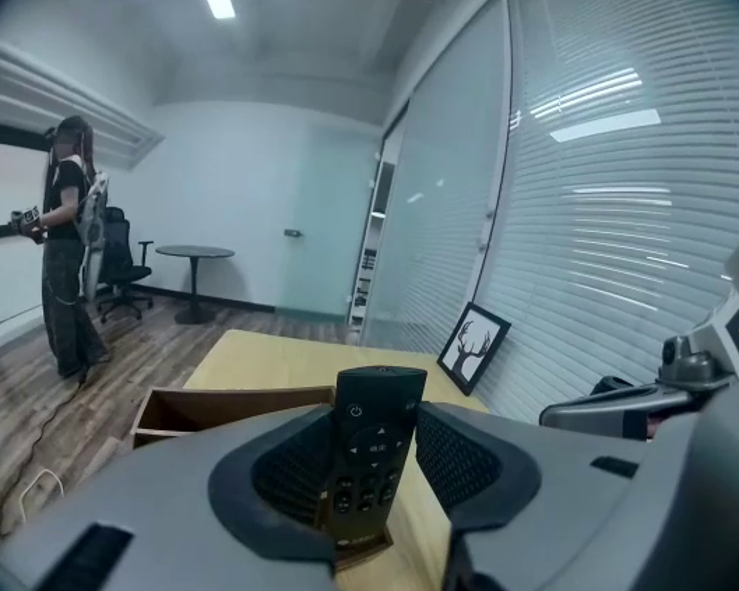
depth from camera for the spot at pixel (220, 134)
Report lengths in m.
The depth is 1.865 meters.
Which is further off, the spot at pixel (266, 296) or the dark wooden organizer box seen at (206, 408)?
Probably the spot at pixel (266, 296).
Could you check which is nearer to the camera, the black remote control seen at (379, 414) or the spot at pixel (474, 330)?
That's the black remote control seen at (379, 414).
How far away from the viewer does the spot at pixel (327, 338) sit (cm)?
Around 227.8 centimeters.
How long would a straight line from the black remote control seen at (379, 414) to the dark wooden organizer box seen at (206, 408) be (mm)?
Straight line: 202 millimeters.
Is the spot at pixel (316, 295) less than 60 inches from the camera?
no
